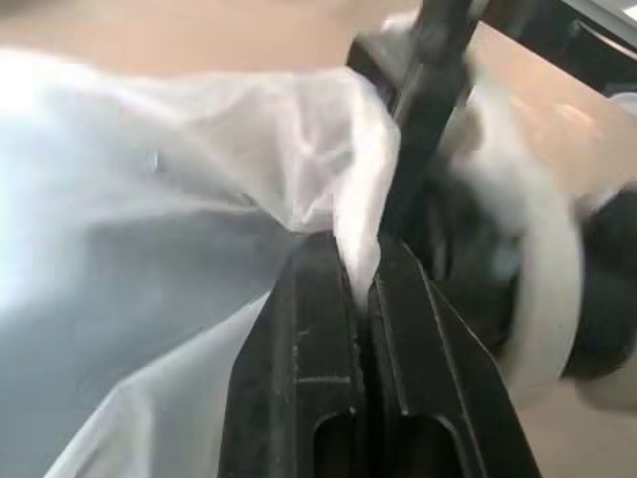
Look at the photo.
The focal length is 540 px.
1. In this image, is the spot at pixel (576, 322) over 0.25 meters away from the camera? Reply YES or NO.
NO
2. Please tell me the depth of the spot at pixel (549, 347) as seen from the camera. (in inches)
4.6 inches
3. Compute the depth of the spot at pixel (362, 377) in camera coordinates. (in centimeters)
6.2 centimeters
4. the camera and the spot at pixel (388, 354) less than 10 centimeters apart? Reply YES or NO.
YES
